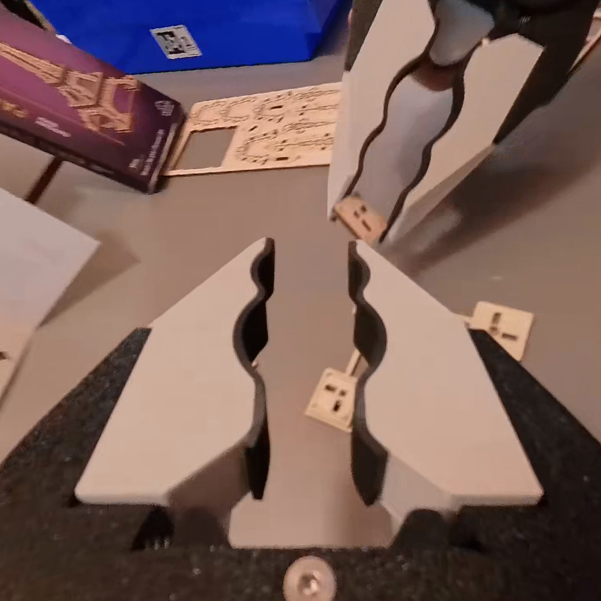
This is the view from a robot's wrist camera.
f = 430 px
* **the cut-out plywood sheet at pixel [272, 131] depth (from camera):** 0.336 m.
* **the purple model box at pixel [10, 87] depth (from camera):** 0.305 m.
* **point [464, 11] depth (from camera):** 0.186 m.
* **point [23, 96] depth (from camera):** 0.308 m.
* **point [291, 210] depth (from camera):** 0.289 m.
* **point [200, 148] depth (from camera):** 0.356 m.
